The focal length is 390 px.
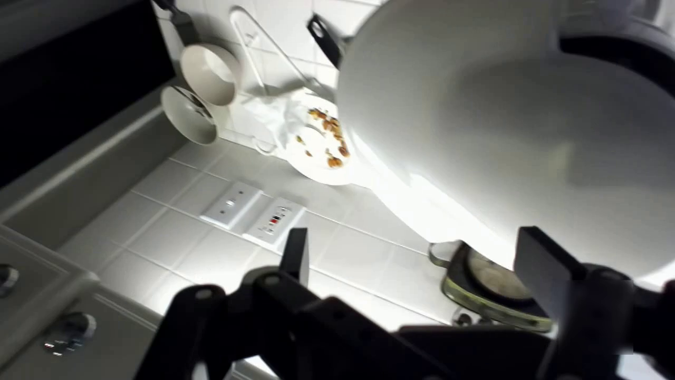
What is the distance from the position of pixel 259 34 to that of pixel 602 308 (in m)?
0.69

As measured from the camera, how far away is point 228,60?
0.71 m

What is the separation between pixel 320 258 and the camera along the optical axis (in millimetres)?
708

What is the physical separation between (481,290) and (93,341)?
52.8cm

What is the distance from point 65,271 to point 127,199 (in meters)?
0.54

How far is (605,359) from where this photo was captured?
0.08 m

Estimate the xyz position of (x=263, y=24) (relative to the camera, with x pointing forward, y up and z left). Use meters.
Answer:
(0.663, 0.290, 0.131)

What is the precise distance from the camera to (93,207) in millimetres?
784

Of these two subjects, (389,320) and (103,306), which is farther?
(389,320)

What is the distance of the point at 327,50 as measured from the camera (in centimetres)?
61.4

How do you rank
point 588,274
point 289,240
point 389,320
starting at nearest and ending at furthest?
point 588,274 → point 289,240 → point 389,320

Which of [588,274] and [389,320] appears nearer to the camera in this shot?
[588,274]

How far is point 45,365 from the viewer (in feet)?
0.86

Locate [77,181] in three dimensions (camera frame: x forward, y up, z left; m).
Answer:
(0.835, 0.024, 0.567)

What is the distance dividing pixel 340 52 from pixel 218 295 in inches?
22.11

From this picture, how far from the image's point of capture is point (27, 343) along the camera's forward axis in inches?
10.89

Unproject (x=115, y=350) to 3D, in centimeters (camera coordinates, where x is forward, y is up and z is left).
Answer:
(26.9, -11.0, 15.7)

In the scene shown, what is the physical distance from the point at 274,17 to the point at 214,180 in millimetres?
362

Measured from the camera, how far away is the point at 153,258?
0.69 m

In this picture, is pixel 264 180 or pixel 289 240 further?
pixel 264 180

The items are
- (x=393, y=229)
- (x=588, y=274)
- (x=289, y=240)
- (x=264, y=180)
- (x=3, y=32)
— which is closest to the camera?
(x=588, y=274)

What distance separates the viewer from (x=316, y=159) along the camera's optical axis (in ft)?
2.63

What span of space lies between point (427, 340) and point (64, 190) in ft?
3.10
